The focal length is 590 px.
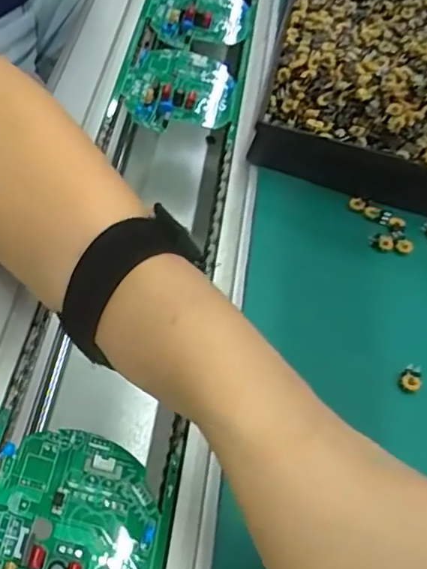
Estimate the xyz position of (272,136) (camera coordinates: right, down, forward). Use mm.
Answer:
(33, -92, 387)

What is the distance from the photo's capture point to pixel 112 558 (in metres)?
0.265

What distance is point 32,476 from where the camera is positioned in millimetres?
276

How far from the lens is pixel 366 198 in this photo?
0.416 m

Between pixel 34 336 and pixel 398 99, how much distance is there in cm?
27.4

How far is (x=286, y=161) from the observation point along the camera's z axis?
1.324 ft

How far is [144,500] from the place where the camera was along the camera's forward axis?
11.14 inches

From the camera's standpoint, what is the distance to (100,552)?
10.41 inches

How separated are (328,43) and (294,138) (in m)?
0.092

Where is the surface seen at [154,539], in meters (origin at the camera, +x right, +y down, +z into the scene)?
(-0.029, 0.120, 0.274)

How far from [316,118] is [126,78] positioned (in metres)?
0.151

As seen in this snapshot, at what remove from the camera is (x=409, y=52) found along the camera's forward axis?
0.478m

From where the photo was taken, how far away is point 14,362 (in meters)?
0.300

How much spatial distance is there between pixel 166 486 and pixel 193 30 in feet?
1.210

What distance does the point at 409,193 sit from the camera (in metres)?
0.410

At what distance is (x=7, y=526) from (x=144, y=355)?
4.64 inches

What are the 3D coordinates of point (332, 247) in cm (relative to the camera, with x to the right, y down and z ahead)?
(7.1, -2.2, 39.8)
